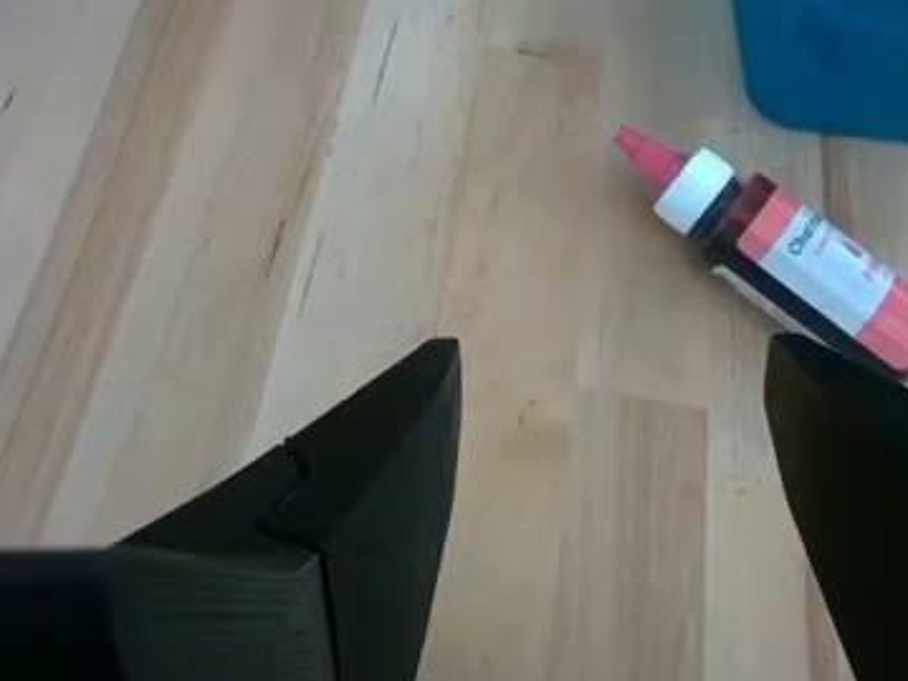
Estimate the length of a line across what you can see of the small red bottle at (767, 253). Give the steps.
True span: about 3.4 cm
Edge pixels: (739, 292), (804, 205)
Span in pixels = sqrt((804 - 739)^2 + (292 - 205)^2) = 109 px
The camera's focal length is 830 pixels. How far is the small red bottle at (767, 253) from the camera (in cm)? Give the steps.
Depth = focal length * true span / span in pixels = 830 * 3.4 / 109 = 25.9 cm
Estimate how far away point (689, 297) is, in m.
0.27
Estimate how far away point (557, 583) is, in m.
0.23
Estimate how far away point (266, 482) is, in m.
0.07
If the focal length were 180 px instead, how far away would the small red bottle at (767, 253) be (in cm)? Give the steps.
Depth = focal length * true span / span in pixels = 180 * 3.4 / 109 = 5.6 cm
